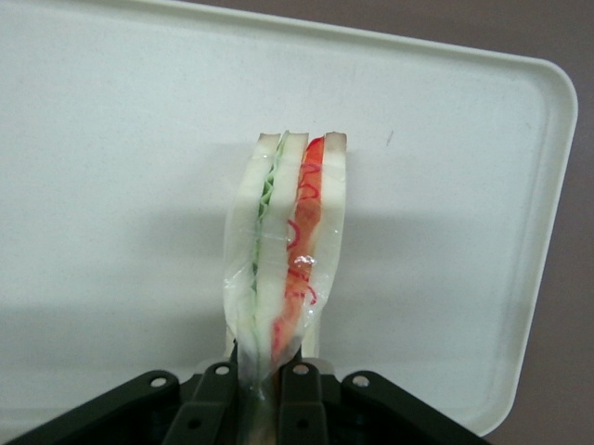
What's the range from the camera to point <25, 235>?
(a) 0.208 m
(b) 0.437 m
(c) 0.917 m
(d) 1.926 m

(a) 0.208 m

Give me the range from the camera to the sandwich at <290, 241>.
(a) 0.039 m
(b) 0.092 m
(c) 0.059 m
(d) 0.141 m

(d) 0.141 m

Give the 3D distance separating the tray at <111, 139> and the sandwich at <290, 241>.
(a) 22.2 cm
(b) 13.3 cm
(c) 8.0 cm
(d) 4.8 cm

(b) 13.3 cm

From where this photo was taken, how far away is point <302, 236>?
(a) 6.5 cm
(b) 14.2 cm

(b) 14.2 cm

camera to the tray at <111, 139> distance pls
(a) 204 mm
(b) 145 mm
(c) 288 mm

(a) 204 mm

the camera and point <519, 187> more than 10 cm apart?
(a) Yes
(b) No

(a) Yes

